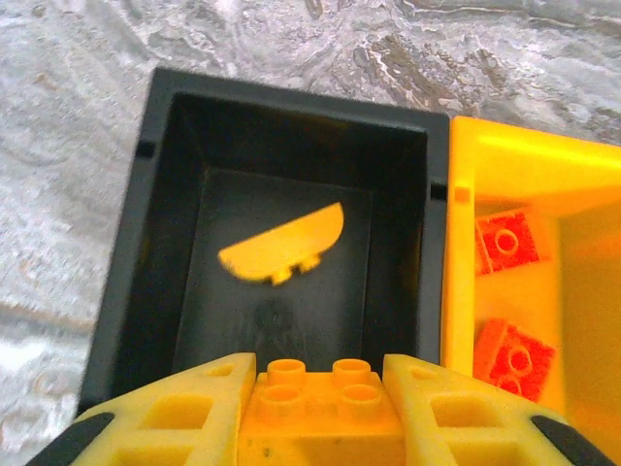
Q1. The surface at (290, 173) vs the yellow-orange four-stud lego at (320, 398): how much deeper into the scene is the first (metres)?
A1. By about 0.144 m.

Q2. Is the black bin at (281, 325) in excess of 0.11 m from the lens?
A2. yes

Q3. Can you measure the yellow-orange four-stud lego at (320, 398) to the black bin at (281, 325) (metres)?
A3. They're about 0.139 m apart.

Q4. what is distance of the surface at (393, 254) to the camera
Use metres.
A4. That's 0.177 m.

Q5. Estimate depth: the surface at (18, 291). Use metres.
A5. It's roughly 0.195 m from the lens.

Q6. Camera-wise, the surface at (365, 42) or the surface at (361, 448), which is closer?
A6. I'd say the surface at (361, 448).

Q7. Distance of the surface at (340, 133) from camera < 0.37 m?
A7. yes

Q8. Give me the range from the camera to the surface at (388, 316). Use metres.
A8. I'd estimate 0.171 m.

